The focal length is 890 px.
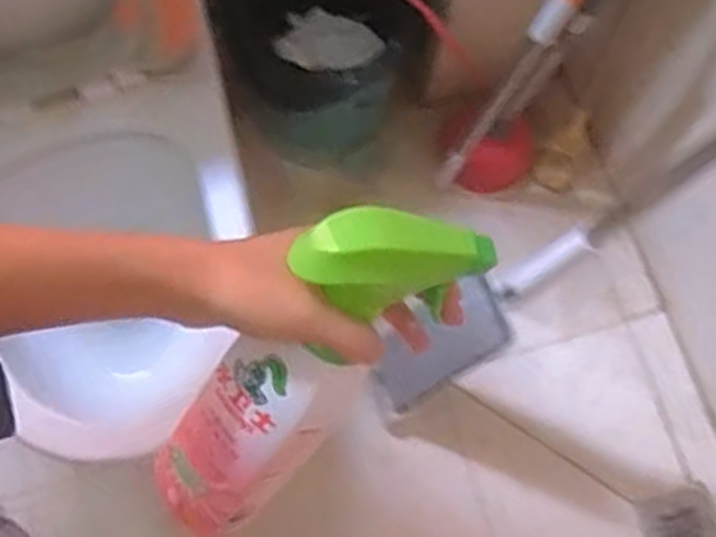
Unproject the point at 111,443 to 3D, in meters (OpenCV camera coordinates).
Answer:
(-0.247, 0.174, 0.887)

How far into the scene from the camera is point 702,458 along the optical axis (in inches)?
52.77

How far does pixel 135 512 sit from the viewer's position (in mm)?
1287

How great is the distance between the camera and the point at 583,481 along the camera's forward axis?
133.2 centimetres

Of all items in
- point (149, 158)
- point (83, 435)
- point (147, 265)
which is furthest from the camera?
point (149, 158)

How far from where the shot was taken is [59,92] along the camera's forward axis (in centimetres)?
92.9

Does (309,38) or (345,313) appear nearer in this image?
(345,313)

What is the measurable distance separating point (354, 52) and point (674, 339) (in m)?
0.634

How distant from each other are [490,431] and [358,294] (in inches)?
38.68

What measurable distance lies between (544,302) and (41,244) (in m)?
1.072

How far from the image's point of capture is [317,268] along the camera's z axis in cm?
38.9

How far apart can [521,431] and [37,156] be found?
0.791 metres

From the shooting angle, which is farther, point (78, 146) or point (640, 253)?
point (640, 253)

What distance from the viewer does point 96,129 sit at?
1.029m

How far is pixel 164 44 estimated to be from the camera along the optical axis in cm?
92.4

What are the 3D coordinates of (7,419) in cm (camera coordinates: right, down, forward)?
(-15.1, 6.5, 38.0)

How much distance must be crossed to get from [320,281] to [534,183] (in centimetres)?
106.7

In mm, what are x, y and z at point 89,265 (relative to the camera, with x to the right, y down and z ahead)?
(-118, -1, 385)

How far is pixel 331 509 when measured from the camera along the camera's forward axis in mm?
1280

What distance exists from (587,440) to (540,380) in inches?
4.50

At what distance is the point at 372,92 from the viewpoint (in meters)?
1.293

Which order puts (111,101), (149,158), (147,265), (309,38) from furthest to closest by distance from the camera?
(309,38), (149,158), (111,101), (147,265)
